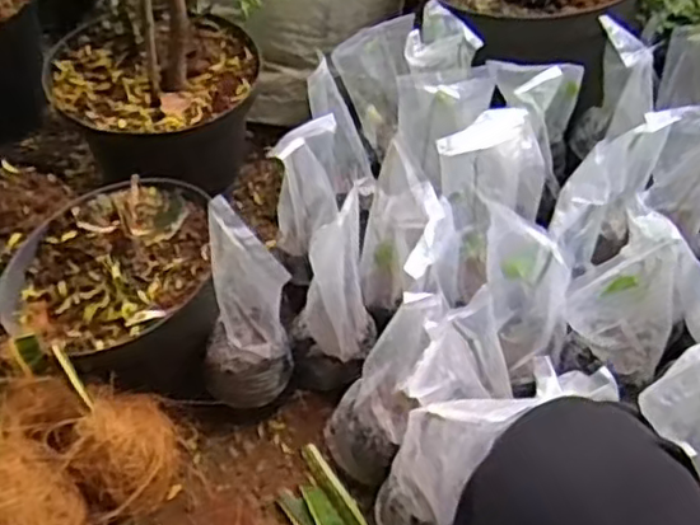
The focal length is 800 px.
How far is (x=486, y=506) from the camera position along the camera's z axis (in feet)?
1.28

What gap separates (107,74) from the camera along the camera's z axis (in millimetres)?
1094

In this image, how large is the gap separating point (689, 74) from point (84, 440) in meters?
0.83

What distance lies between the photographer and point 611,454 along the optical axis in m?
0.36

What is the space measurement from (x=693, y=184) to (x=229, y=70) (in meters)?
0.62

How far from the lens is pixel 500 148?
33.41 inches

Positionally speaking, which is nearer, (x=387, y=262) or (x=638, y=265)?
(x=638, y=265)

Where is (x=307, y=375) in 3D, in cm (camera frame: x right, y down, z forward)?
(-4.6, 12.3, 88.3)

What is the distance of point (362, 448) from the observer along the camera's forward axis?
0.79 m

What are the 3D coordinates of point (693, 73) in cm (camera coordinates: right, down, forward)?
(44.2, -24.4, 99.3)

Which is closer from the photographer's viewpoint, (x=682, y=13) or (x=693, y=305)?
(x=693, y=305)

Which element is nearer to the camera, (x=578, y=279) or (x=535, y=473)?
(x=535, y=473)

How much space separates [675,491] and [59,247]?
73.6 cm

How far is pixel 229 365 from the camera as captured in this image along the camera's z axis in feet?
2.75

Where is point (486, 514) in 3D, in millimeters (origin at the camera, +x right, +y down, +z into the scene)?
(67, 122, 390)

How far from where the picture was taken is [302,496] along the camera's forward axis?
0.81m

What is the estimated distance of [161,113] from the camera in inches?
40.22

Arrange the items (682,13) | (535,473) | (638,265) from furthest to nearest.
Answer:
(682,13) > (638,265) > (535,473)

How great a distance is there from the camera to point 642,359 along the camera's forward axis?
79.3 centimetres

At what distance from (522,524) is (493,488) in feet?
0.08

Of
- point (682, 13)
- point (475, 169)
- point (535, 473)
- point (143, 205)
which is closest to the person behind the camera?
point (535, 473)

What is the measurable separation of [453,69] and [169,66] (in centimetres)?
36.9

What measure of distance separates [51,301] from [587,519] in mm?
690
